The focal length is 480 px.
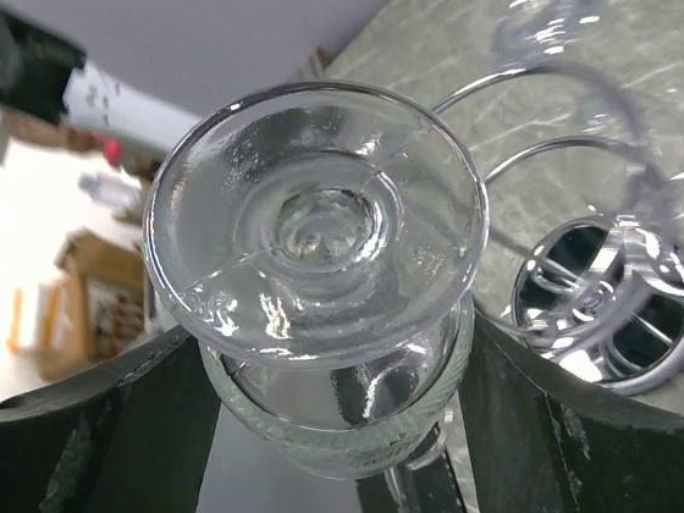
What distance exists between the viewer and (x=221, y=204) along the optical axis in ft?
0.32

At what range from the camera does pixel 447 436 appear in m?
0.46

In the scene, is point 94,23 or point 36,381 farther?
point 36,381

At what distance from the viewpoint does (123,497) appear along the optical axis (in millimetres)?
85

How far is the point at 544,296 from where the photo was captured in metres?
0.41

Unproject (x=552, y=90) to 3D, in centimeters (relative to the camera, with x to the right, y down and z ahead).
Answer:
(21.2, -16.6, 47.3)

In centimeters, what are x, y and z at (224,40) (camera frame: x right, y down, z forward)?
(-18.2, -33.2, 74.4)

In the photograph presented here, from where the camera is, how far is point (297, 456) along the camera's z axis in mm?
113

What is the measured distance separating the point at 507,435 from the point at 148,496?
0.07 metres

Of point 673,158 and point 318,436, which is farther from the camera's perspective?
point 673,158

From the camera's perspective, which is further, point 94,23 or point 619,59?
point 94,23

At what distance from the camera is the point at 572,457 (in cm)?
6.5

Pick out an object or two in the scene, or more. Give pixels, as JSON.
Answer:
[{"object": "wine glass", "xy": [319, 224]}]

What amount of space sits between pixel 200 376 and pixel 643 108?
442 millimetres

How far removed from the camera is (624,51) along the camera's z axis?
1.415ft

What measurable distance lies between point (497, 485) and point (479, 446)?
0.053 feet

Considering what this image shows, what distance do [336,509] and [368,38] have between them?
637mm

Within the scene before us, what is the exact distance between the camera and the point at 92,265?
2238 millimetres
